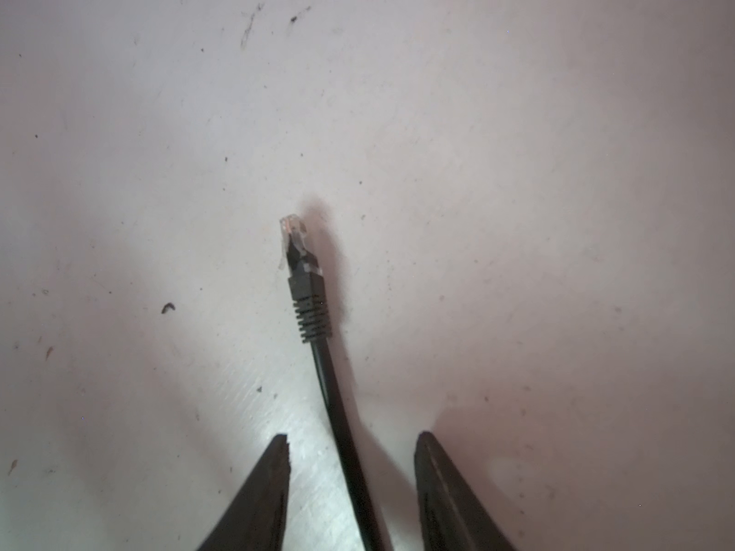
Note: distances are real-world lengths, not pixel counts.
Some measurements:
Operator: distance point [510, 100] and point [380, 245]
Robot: ~61 millimeters
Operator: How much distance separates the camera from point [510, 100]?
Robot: ~105 millimeters
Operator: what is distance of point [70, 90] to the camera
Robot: ~192 millimeters
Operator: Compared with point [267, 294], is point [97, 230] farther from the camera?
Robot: Yes
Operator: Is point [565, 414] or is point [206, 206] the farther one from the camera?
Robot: Point [206, 206]
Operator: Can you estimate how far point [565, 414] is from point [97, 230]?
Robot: ~228 millimeters
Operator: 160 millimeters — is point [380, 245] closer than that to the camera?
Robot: Yes
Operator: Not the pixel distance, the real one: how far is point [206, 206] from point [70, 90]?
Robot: ~158 millimeters
